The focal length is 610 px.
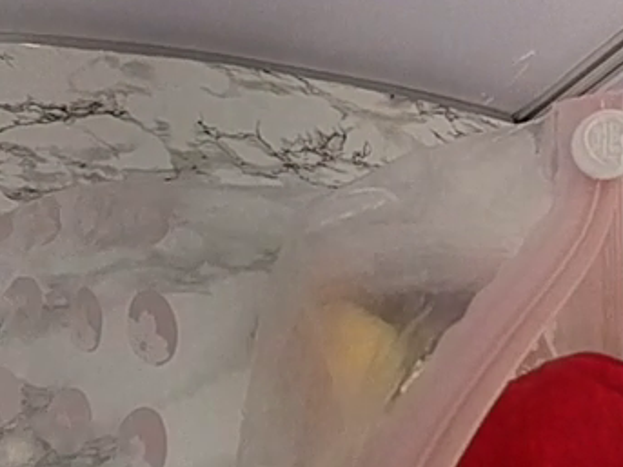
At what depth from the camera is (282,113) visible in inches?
21.55

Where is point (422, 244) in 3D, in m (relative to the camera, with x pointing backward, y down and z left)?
(-0.347, 0.006, -0.063)

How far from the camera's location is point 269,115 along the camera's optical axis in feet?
1.764

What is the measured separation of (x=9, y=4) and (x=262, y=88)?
235 mm

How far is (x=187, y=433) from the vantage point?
36.4 centimetres

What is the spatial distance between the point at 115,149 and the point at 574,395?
409mm

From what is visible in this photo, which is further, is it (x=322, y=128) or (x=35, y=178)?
(x=322, y=128)

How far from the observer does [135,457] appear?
0.339 m

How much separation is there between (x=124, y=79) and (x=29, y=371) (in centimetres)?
25.2

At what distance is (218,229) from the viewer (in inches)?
17.80

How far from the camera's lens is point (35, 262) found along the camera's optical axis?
0.369 m

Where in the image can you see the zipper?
(491,367)

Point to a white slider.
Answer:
[609, 146]

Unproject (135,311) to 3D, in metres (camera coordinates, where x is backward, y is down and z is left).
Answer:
(-0.387, 0.049, 0.115)

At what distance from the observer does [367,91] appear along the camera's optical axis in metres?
0.628

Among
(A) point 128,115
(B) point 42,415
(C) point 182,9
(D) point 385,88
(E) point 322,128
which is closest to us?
(B) point 42,415

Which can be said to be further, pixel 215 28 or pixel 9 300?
pixel 215 28

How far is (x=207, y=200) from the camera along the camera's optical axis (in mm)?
460

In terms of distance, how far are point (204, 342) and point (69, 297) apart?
94 mm
